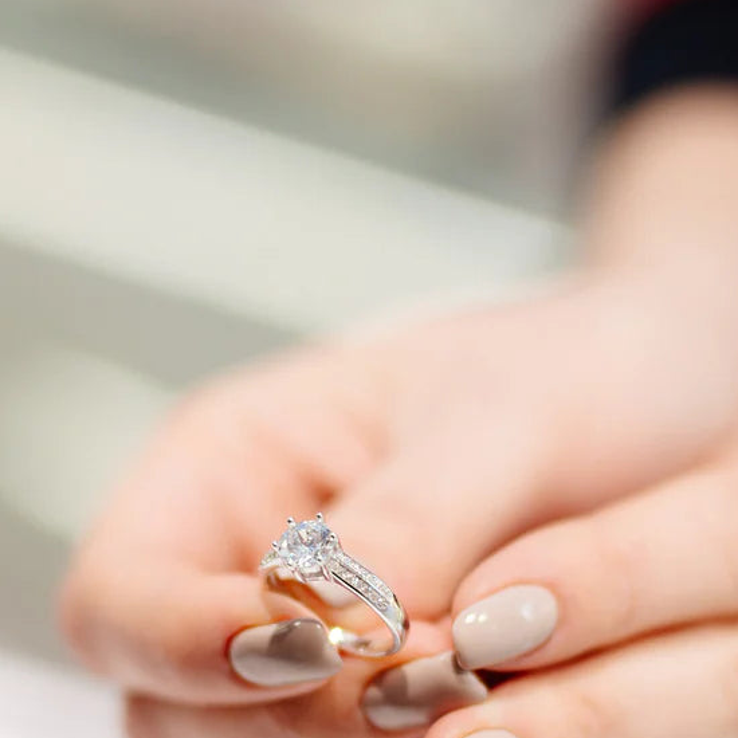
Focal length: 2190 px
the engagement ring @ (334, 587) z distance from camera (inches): 10.2
